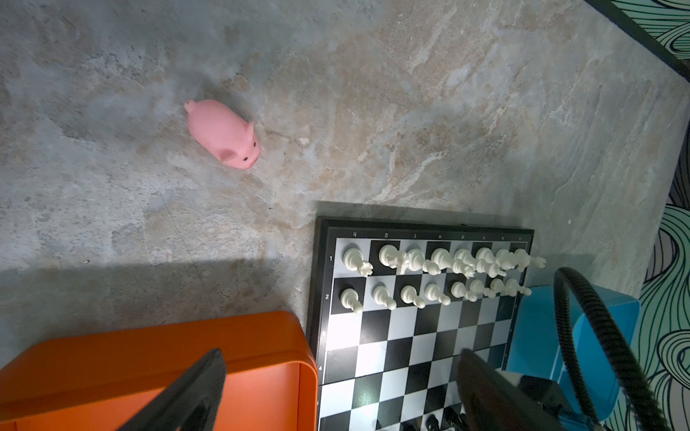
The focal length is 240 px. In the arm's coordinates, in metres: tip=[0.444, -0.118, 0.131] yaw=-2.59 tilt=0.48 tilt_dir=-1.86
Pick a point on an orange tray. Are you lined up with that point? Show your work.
Orange tray: pixel (149, 336)
Where the gripper would land: (285, 263)
Error right in the image ≈ -0.096 m
Error up in the image ≈ -0.034 m
Image right, in the arm's axes = (cos(yaw), sin(yaw)) = (cos(-2.59), sin(-2.59)) = (-0.852, -0.524)
Image up, in the arm's axes = (-sin(yaw), cos(yaw)) = (0.524, -0.852)
Move = error right × image right + error up × image up = -0.096 × (-0.852, -0.524) + (-0.034) × (0.524, -0.852) = (0.064, 0.079) m
Goal = tip + move = (0.444, -0.118) + (0.064, 0.079) = (0.508, -0.039) m
Distance to move = √(0.064² + 0.079²) = 0.102 m
Lined up (within 0.02 m)? 0.102 ≥ 0.02, so no
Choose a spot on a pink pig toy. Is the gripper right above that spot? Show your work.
Pink pig toy: pixel (224, 134)
Where the gripper would land: (285, 263)
Error right in the image ≈ -0.039 m
Error up in the image ≈ 0.092 m
Image right, in the arm's axes = (cos(yaw), sin(yaw)) = (cos(-2.59), sin(-2.59)) = (-0.852, -0.524)
Image up, in the arm's axes = (-sin(yaw), cos(yaw)) = (0.524, -0.852)
Move = error right × image right + error up × image up = -0.039 × (-0.852, -0.524) + 0.092 × (0.524, -0.852) = (0.081, -0.058) m
Goal = tip + move = (0.444, -0.118) + (0.081, -0.058) = (0.525, -0.176) m
Distance to move = √(0.081² + (-0.058)²) = 0.100 m
Lined up (within 0.02 m)? 0.100 ≥ 0.02, so no
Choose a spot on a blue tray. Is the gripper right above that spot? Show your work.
Blue tray: pixel (537, 336)
Where the gripper would land: (285, 263)
Error right in the image ≈ 0.316 m
Error up in the image ≈ -0.123 m
Image right, in the arm's axes = (cos(yaw), sin(yaw)) = (cos(-2.59), sin(-2.59)) = (-0.852, -0.524)
Image up, in the arm's axes = (-sin(yaw), cos(yaw)) = (0.524, -0.852)
Move = error right × image right + error up × image up = 0.316 × (-0.852, -0.524) + (-0.123) × (0.524, -0.852) = (-0.334, -0.061) m
Goal = tip + move = (0.444, -0.118) + (-0.334, -0.061) = (0.110, -0.179) m
Distance to move = √((-0.334)² + (-0.061)²) = 0.340 m
Lined up (within 0.02 m)? 0.340 ≥ 0.02, so no
